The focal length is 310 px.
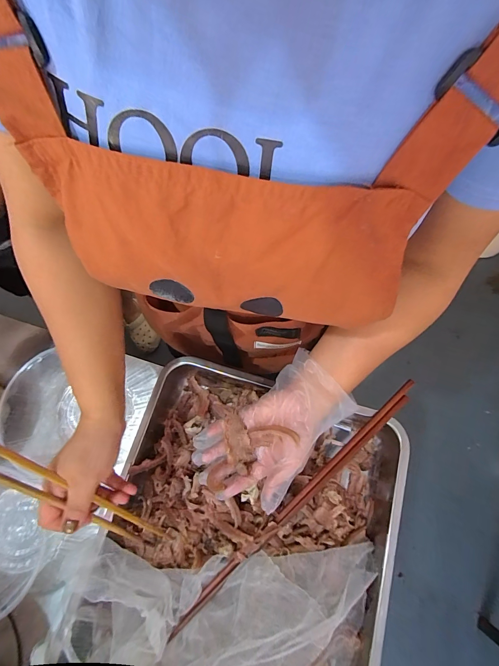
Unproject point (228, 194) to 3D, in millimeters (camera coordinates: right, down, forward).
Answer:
(-11, -76, 168)

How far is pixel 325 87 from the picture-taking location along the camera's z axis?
0.14 meters

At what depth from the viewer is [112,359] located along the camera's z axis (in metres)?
0.32

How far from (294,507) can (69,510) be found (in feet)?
0.80

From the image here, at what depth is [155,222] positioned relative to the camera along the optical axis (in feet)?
0.59

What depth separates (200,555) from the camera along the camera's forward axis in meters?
0.37

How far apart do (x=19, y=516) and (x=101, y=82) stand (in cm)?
51.9

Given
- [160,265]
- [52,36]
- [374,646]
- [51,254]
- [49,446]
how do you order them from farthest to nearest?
[49,446] > [374,646] > [51,254] > [160,265] > [52,36]

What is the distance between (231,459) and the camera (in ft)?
1.21

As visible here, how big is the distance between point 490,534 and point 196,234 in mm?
1525

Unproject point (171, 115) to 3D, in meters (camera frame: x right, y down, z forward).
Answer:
(-0.039, -0.108, 0.153)

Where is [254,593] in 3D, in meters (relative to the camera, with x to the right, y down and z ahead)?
(0.006, 0.284, 0.335)

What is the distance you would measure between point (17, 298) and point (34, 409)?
2.002ft

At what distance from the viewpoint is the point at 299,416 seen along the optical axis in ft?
1.09

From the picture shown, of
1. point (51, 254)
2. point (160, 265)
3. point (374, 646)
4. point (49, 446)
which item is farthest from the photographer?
point (49, 446)

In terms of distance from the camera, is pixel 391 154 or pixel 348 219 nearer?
pixel 391 154

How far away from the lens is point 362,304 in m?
0.22

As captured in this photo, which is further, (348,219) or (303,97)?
(348,219)

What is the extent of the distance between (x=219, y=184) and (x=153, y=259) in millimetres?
65

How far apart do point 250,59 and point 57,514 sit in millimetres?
382

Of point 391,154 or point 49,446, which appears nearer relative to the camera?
point 391,154

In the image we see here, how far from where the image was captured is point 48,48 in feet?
0.46

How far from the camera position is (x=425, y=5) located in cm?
11.6
